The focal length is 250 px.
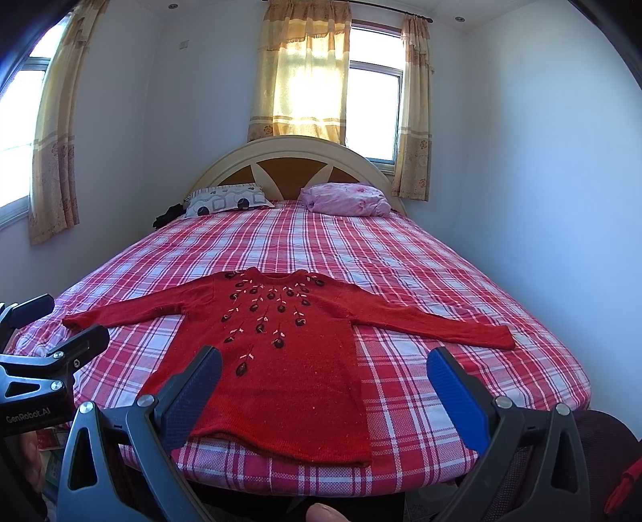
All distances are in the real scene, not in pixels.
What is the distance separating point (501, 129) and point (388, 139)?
40.31 inches

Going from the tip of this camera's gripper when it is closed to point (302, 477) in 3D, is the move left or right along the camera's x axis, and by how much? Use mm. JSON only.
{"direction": "left", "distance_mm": 27}

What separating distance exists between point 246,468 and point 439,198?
237.6 centimetres

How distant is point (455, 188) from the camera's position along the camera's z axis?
2.00 metres

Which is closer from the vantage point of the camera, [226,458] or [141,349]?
[226,458]

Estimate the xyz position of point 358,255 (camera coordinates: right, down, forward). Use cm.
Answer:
(13.1, -7.7, 91.4)

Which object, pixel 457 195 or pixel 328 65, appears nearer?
pixel 328 65

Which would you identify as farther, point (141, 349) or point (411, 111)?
point (411, 111)

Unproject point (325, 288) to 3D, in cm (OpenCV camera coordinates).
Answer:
(0.6, 3.2, 65.3)

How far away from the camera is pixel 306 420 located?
295mm

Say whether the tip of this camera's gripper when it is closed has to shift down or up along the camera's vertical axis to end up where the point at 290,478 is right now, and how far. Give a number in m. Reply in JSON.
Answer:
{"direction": "down", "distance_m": 0.212}

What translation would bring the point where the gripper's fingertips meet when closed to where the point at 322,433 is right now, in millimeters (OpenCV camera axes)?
(-2, 170, 148)

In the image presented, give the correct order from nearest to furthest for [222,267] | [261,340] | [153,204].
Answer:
[261,340] → [222,267] → [153,204]

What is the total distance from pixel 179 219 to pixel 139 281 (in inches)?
36.48

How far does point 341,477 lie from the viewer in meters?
0.23

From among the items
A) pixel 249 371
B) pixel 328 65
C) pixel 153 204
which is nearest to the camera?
pixel 249 371

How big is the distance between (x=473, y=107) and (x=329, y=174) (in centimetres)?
157.7

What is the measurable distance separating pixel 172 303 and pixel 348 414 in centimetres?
47.5

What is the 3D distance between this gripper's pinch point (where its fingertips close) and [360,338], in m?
0.36

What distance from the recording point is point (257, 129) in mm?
1701

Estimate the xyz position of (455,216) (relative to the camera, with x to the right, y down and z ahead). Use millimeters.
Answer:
(1297, -589, 2121)

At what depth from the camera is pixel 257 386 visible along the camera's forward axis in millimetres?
342

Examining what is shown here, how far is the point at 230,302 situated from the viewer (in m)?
0.56

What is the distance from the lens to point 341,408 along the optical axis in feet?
1.03

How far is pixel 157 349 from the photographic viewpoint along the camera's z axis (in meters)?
0.39

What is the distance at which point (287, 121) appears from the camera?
67.22 inches

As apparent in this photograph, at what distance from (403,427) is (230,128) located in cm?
223.1
